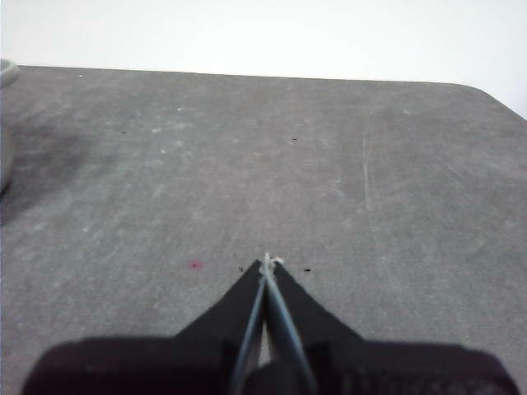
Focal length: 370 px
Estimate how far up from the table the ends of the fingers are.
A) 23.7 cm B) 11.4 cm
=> B
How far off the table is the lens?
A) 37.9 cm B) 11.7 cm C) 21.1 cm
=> C
